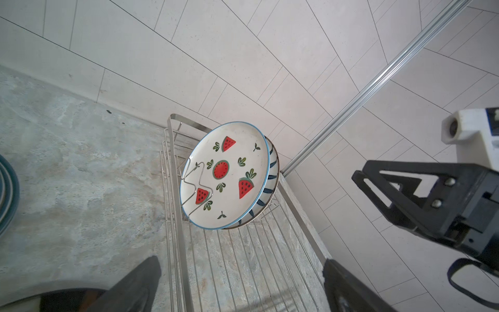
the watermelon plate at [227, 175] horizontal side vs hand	left
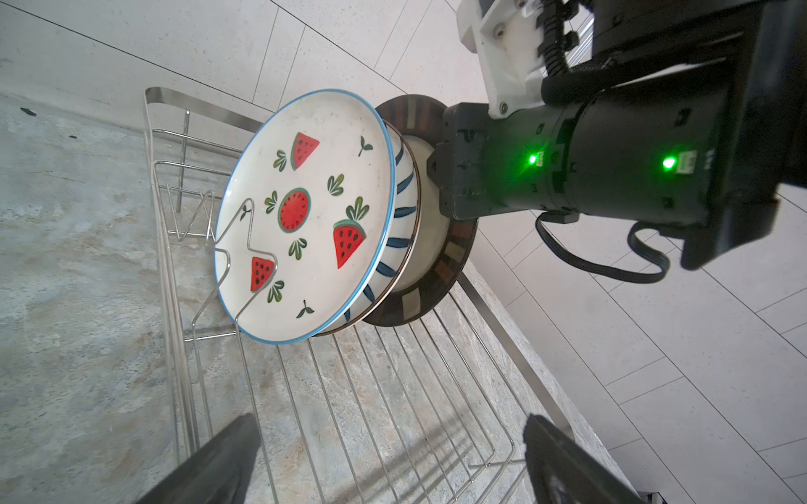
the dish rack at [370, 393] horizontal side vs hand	left
